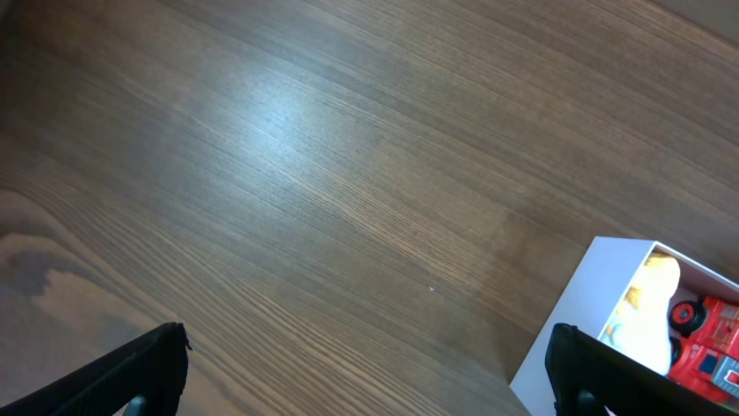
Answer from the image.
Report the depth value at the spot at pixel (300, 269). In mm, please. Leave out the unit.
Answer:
423
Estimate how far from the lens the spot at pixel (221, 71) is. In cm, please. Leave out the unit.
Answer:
43.8
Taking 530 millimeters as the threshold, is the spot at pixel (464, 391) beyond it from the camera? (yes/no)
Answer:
No
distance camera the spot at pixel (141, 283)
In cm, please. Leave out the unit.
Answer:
43.1
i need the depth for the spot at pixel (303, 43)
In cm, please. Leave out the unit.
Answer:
43.5
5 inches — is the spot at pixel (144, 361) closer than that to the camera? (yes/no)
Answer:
Yes
